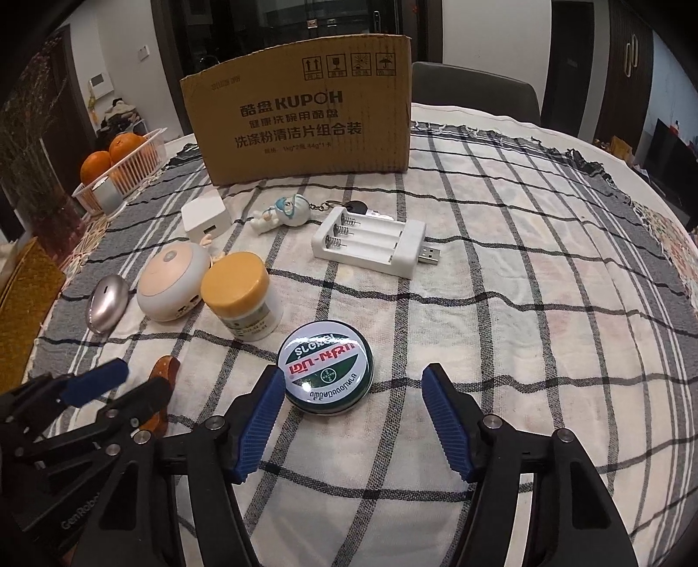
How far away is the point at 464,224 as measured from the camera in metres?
0.208

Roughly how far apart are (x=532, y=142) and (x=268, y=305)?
524mm

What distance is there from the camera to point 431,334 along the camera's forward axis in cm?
15.2

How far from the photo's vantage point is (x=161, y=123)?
116.3 centimetres

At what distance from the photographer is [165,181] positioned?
0.347 metres

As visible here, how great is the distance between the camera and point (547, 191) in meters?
0.247

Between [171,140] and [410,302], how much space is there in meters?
2.028

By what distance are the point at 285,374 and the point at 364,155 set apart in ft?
0.734

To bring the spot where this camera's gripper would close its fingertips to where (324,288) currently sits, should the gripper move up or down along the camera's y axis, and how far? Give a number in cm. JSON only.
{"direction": "up", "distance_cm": 4.5}

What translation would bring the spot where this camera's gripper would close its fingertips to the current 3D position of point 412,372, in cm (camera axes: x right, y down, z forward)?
(3.1, 0.2, 1.0)

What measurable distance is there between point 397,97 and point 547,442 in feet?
0.866

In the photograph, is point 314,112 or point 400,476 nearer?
point 400,476

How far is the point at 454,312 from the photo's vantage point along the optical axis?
6.25 inches

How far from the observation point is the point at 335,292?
0.175 m

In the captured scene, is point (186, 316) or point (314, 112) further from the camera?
point (314, 112)

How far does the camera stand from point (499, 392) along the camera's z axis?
125 mm

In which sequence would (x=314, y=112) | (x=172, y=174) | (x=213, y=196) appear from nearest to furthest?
(x=314, y=112), (x=213, y=196), (x=172, y=174)

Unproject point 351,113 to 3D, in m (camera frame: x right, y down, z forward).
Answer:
(-0.001, -0.174, 0.207)

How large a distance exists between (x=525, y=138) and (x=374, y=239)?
45.2cm

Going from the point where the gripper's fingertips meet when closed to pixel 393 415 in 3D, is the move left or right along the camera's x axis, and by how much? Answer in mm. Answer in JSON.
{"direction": "right", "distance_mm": 19}

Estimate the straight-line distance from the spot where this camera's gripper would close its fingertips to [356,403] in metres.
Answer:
0.017

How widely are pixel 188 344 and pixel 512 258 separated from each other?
9.76 inches

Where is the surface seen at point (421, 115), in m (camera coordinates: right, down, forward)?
(0.132, -0.358, 0.420)

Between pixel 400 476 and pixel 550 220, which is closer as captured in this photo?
pixel 400 476

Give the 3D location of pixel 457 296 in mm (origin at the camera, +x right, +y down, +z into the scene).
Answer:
(68, -3, 166)

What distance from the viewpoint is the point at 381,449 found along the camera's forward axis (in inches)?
4.58

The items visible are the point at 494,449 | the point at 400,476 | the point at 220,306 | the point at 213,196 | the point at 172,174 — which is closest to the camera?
the point at 494,449
